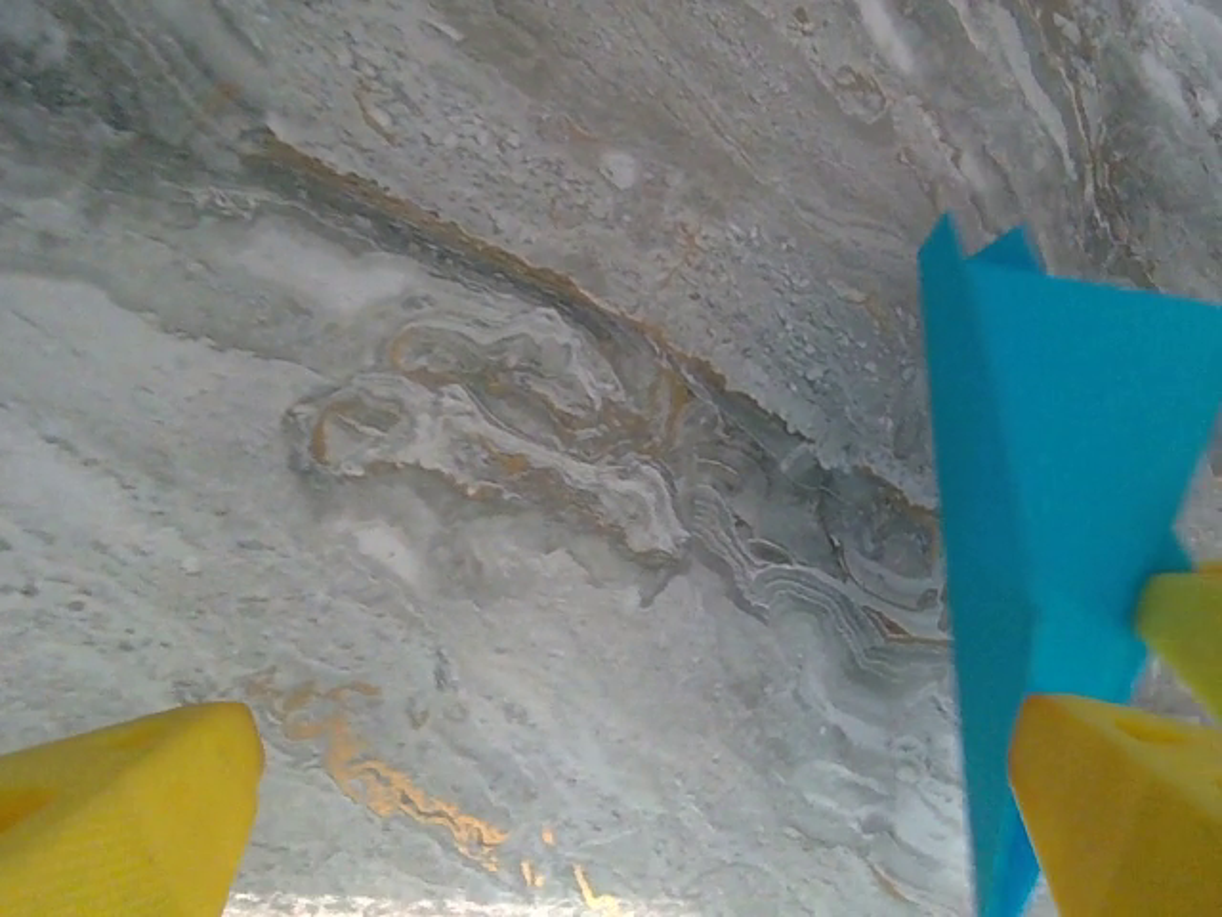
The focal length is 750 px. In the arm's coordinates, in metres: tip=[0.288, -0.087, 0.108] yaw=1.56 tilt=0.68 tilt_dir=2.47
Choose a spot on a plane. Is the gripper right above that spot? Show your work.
Plane: pixel (1049, 438)
Where the gripper would land: (454, 633)
Offset right in the picture ≈ 0.139 m
Offset up in the picture ≈ 0.046 m
Picture right, in the arm's axes = (cos(yaw), sin(yaw)) = (cos(1.56), sin(1.56)) = (0.011, 1.000)
Picture up, in the arm's axes = (-sin(yaw), cos(yaw)) = (-1.000, 0.011)
Move = offset right × picture right + offset up × picture up = 0.139 × (0.011, 1.000) + 0.046 × (-1.000, 0.011) = (-0.044, 0.140) m
Goal = tip + move = (0.288, -0.087) + (-0.044, 0.140) = (0.244, 0.053) m
Distance to move = √((-0.044)² + 0.140²) = 0.147 m
Lined up (within 0.02 m)? 0.147 ≥ 0.02, so no
